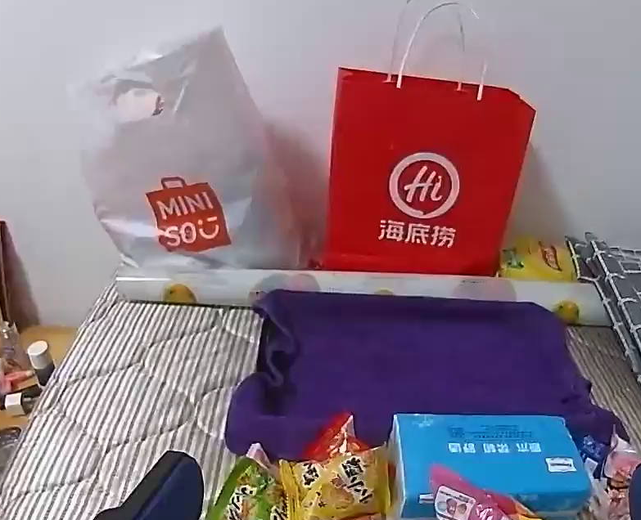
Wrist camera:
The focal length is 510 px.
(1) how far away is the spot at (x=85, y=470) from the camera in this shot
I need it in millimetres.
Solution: 391
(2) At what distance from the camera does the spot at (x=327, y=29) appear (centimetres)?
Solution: 63.1
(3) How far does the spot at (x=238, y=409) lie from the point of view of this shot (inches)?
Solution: 16.8
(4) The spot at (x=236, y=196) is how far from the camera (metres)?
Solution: 0.573
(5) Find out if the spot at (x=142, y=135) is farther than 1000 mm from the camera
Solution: no
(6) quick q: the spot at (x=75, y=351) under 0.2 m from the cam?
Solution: no
